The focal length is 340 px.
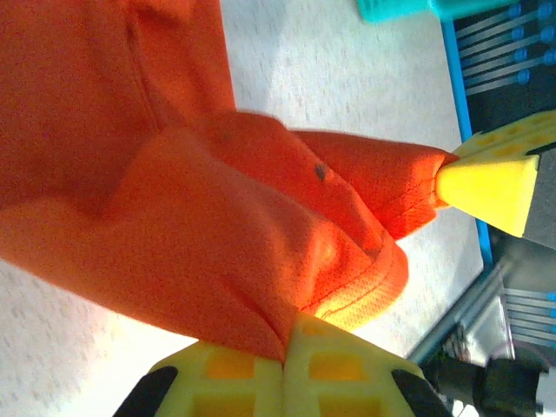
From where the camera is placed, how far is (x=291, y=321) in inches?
3.26

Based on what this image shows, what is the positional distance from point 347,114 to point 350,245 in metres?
0.34

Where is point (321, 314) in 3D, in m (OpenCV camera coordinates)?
(0.013, 0.031, 0.100)

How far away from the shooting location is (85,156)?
0.721 ft

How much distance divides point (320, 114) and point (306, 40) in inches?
3.29

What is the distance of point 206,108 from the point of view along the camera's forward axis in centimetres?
26.7

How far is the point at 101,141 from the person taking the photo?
0.23m

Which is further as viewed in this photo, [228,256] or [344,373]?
[228,256]

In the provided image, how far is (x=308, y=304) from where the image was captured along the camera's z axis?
93 mm

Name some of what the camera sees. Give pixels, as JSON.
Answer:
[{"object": "wrinkly bright orange cloth t-shirt", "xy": [174, 174]}]

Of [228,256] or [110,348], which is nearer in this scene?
[228,256]

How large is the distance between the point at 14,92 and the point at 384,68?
1.419 ft

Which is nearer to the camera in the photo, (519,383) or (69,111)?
(69,111)

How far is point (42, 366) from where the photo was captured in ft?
0.71

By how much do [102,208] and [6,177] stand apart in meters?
0.06

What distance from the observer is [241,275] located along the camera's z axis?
0.09 m

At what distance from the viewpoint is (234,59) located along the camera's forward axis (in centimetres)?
31.9

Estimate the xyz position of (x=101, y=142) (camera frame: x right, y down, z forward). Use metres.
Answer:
(-0.119, -0.044, 0.225)
